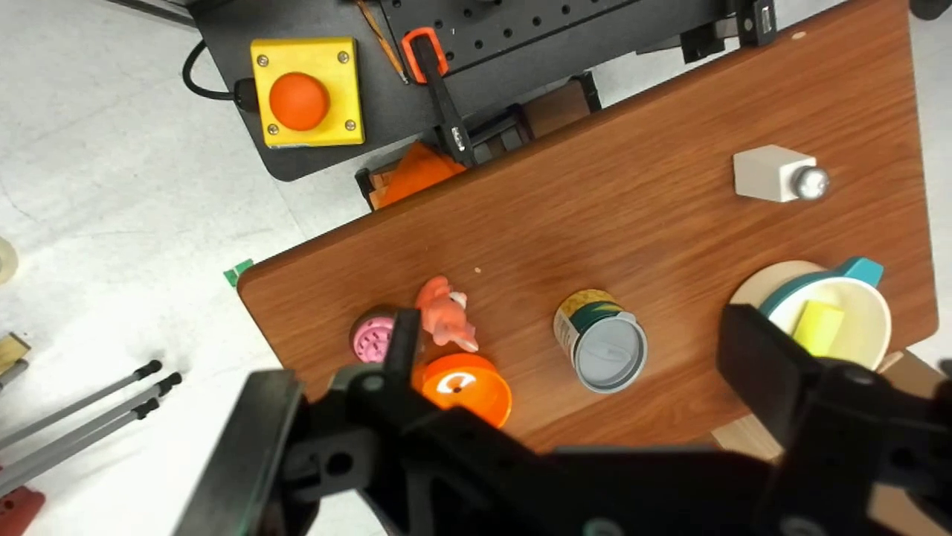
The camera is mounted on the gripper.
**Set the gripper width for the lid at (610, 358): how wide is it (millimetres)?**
My estimate is 65 millimetres.

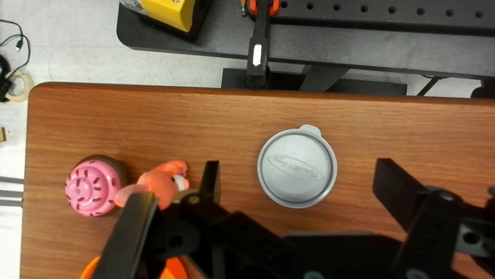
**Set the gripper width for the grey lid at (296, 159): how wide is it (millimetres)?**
My estimate is 68 millimetres.

